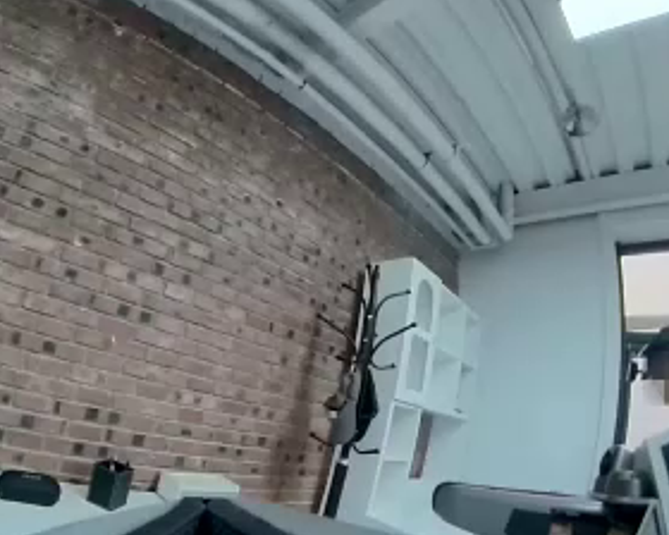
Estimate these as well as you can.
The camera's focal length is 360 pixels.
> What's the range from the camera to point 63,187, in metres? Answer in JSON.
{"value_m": 0.906}
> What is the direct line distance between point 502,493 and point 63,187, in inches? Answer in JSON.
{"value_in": 48.5}
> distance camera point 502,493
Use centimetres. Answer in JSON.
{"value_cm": 19.6}
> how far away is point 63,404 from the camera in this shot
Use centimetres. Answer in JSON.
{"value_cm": 79.9}
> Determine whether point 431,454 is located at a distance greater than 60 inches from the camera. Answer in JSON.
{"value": true}
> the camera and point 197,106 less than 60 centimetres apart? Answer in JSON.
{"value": false}
